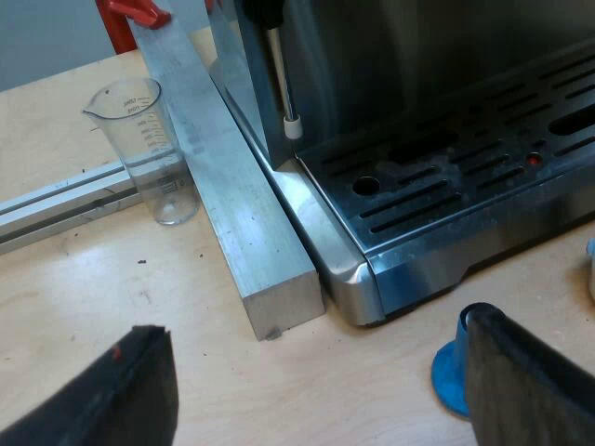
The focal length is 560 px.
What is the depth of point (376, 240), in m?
0.361
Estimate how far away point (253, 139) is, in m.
0.456
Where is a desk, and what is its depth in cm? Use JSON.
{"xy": [93, 279], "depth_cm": 45.3}
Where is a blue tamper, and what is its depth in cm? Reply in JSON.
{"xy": [448, 367], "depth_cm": 34.0}
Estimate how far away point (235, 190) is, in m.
0.422
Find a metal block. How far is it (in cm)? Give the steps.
Pixel: (233, 214)
Edge pixels: (192, 177), (251, 153)
Apparent size = √((251 - 192)² + (177 - 153)²) = 64 px
Physical size ≈ 5.0 cm
Depth = focal length × physical size / apparent size = 560 × 5.0 / 64 = 43.8 cm
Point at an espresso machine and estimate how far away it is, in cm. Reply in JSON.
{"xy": [418, 55], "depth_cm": 41.6}
